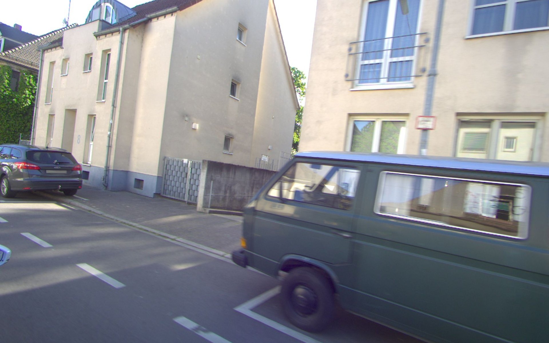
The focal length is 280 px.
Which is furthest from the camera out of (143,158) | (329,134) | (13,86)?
(13,86)

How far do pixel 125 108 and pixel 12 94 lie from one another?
1547 centimetres

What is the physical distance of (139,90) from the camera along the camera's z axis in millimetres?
11831

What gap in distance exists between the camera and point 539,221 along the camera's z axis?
6.67 feet

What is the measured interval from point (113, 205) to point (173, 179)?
2468mm

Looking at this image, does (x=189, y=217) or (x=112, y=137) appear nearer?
(x=189, y=217)

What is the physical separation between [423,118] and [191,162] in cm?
802

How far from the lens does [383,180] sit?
2.68 meters

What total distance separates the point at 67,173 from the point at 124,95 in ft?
14.6

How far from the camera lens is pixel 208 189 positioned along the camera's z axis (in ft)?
29.9

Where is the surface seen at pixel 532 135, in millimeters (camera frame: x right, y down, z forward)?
(4622, -759, 5082)

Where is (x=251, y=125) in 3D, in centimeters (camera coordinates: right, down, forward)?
(-134, -284, 1565)

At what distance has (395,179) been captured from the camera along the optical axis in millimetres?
2721

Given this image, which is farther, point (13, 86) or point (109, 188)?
point (13, 86)

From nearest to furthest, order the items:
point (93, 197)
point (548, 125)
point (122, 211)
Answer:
point (548, 125) < point (122, 211) < point (93, 197)

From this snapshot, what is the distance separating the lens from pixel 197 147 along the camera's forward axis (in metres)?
12.5

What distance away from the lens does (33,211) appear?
268 inches

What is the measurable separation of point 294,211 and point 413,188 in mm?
1188

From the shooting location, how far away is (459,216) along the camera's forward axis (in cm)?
354

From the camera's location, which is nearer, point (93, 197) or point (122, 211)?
point (122, 211)

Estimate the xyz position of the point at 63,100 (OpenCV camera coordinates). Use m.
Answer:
(-10.49, -3.76, 13.96)

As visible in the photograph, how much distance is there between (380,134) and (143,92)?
979cm

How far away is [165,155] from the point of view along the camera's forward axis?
36.6 ft
